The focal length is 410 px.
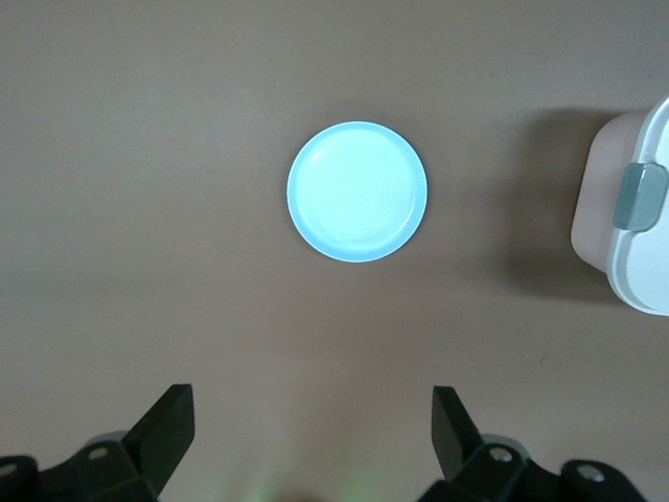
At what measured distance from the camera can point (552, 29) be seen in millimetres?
495

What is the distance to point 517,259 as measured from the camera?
566 mm

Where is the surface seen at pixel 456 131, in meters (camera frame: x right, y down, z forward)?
(0.155, -0.163, 0.529)

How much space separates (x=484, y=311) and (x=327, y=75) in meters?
0.391

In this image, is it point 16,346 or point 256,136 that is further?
point 16,346

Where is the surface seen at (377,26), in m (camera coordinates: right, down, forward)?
(0.050, -0.286, 0.503)

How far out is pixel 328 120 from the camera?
0.533m

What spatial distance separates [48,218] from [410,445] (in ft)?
2.126

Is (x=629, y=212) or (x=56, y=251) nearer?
(x=629, y=212)

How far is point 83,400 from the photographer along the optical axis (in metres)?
0.655

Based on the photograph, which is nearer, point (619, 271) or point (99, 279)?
point (619, 271)

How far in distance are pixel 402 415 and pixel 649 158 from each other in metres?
0.469

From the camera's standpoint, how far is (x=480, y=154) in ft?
1.754

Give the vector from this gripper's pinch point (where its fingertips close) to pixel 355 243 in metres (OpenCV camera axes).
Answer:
(0.035, -0.079, 0.399)

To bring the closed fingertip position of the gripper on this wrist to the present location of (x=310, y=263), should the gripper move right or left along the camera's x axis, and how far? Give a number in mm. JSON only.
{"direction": "left", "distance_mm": 28}

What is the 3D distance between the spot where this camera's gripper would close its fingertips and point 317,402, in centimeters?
50.0

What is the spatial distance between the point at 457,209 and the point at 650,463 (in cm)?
51.7

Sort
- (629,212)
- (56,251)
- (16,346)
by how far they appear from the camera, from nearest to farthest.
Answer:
(629,212), (56,251), (16,346)

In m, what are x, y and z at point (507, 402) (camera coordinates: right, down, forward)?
(0.261, 0.226, 0.620)

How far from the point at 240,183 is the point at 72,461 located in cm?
48.6

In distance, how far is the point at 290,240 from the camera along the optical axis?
0.575 metres

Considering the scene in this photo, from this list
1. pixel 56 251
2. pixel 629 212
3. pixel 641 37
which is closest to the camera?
pixel 629 212

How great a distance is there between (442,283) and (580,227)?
0.189 m

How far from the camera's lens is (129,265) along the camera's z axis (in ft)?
1.952

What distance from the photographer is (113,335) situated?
0.624 m

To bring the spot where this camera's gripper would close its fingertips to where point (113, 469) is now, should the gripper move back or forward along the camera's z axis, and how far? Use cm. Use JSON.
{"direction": "back", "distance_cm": 6.7}

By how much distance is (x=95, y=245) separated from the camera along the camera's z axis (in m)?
0.590
